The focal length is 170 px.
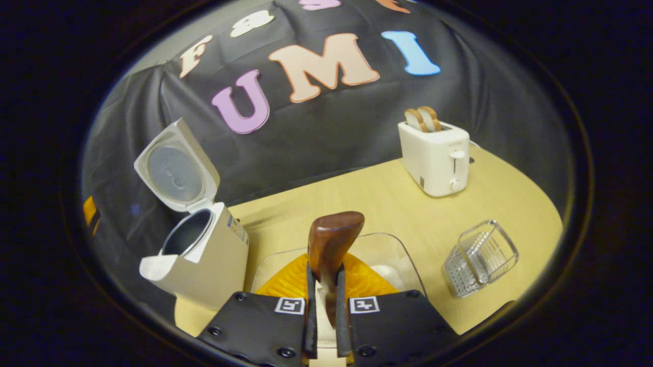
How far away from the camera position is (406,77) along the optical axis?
456mm

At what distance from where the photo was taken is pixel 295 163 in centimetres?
71.2

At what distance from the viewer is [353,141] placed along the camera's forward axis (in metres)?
0.646

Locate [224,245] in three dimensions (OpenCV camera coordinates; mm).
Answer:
(-211, 139, 275)

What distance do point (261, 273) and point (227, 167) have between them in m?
0.617

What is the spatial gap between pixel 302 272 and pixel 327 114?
62.6cm

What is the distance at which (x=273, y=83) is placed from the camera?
1.669 feet

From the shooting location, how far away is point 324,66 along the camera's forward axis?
1.542 ft

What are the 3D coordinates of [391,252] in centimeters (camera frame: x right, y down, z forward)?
(12.4, 14.1, 27.5)

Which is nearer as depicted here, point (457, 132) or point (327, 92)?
point (457, 132)

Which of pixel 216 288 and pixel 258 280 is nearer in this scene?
pixel 216 288

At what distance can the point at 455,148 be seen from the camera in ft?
0.851

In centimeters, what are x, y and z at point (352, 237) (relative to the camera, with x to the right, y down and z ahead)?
(1.5, 3.3, 8.8)

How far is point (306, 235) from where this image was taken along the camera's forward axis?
39.4 centimetres

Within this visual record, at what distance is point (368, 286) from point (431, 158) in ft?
1.078

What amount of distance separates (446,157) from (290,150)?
1.921 ft

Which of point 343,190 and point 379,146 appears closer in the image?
point 343,190

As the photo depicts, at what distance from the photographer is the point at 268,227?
47.5cm

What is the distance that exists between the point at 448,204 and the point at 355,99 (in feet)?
1.717

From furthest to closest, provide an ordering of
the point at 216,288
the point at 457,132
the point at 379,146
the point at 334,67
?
the point at 379,146 > the point at 334,67 > the point at 457,132 > the point at 216,288

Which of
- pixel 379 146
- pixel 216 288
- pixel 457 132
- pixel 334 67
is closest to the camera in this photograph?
pixel 216 288

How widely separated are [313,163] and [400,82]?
21.70 inches

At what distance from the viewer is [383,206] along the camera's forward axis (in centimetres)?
39.9
